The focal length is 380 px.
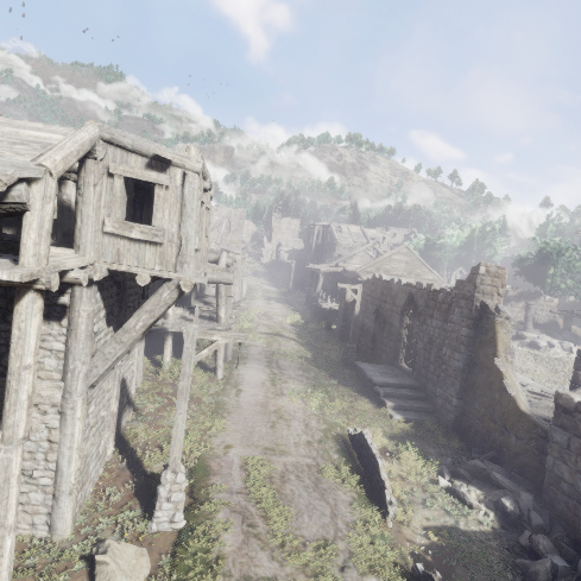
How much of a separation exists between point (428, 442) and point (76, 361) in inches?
505

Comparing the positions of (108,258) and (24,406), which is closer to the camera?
(24,406)

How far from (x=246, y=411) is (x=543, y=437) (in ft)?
31.8

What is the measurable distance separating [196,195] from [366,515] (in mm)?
9353

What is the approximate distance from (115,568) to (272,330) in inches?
820

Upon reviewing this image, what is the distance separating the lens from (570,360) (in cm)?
2649

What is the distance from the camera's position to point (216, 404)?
15305mm

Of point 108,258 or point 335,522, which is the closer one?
point 108,258

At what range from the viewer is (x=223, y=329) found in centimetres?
1781

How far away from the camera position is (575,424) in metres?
10.9

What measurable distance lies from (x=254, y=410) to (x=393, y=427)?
5591 mm

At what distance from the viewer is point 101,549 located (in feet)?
27.0

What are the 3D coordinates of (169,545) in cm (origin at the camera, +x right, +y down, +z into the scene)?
(-277, 576, 901)

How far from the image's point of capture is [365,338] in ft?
83.3

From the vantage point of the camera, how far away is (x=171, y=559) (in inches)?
342

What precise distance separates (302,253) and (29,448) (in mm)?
57457

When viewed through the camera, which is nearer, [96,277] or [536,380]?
[96,277]

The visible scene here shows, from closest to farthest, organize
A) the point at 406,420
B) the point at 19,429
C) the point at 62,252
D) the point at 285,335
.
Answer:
the point at 19,429 → the point at 62,252 → the point at 406,420 → the point at 285,335

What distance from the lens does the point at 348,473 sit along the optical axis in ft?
40.4

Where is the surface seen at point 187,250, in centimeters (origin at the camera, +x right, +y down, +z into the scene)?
(-238, -94, 856)

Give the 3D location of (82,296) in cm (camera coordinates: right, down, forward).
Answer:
(-459, 11, 821)

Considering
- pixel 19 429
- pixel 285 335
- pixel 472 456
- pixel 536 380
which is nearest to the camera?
pixel 19 429

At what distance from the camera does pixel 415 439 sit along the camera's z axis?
50.5 feet
